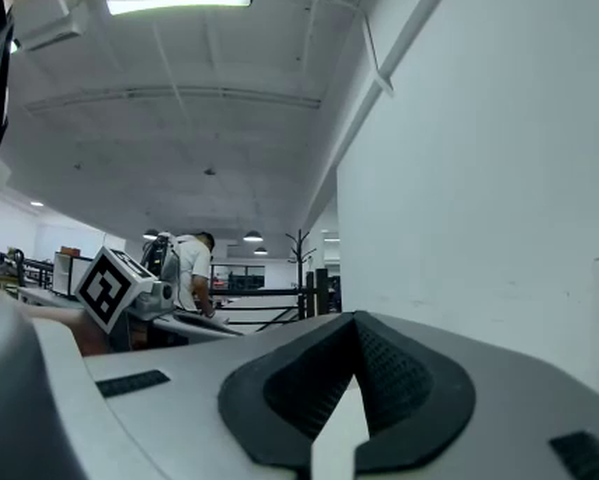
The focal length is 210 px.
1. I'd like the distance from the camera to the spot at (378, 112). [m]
0.972
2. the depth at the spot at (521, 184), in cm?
27.3
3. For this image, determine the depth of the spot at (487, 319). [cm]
37.5
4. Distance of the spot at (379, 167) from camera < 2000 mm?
Yes.
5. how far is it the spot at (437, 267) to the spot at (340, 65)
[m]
2.066
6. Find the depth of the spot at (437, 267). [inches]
22.5
